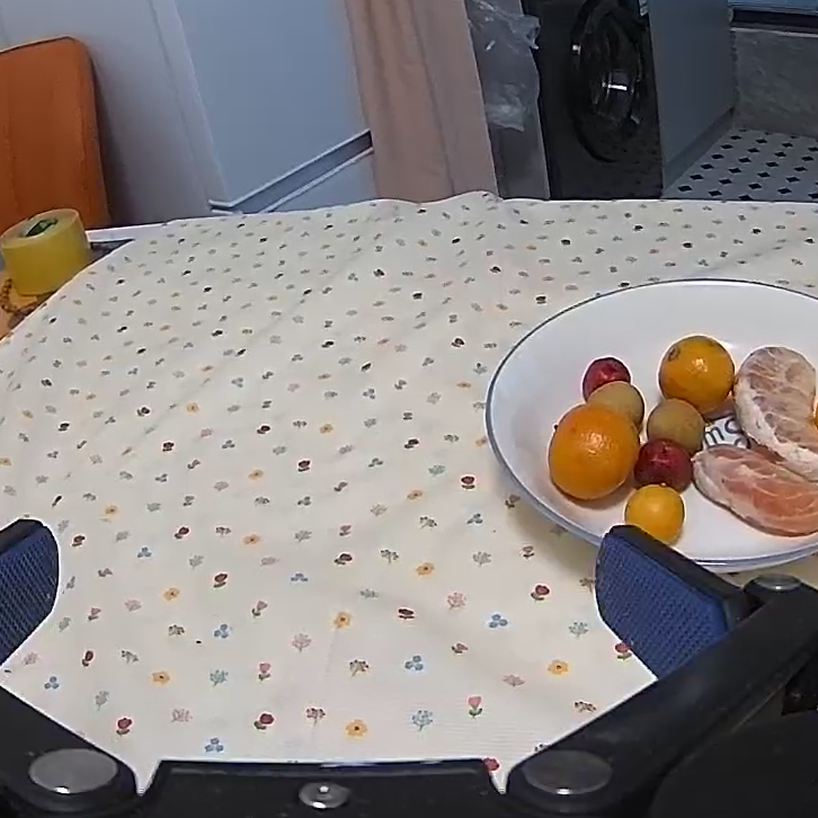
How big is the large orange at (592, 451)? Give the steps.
Physical size: about 4.1 cm
Edges: (577, 498), (607, 407)
Size in the image = sqrt((607 - 577)^2 + (498 - 407)^2) = 96 px
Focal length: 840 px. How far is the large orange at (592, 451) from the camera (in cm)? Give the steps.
Depth = focal length * physical size / size in the image = 840 * 4.1 / 96 = 35.9 cm
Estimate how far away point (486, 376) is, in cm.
46.4
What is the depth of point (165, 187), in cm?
130.2
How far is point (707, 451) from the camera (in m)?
0.34
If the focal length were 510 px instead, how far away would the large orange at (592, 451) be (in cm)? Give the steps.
Depth = focal length * physical size / size in the image = 510 * 4.1 / 96 = 21.8 cm
